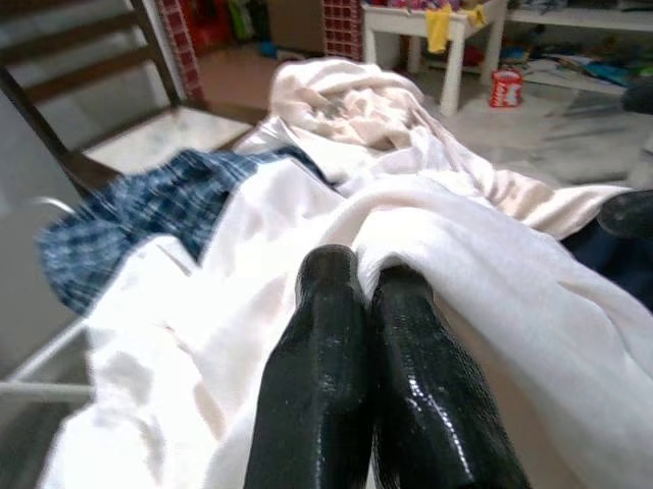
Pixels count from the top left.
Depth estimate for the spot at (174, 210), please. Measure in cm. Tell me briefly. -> The spot at (174, 210) sits 32.1 cm from the camera.
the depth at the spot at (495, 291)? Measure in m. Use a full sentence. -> The camera is separated from the spot at (495, 291) by 0.084 m.
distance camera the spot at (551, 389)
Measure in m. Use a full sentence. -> From the viewpoint of this photo, the spot at (551, 389) is 0.082 m away.
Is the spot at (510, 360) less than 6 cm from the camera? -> no
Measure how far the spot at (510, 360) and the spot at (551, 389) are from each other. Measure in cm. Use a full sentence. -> In the real scene, the spot at (510, 360) and the spot at (551, 389) are separated by 1.0 cm, point to point.
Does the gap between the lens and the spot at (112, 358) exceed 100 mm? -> yes
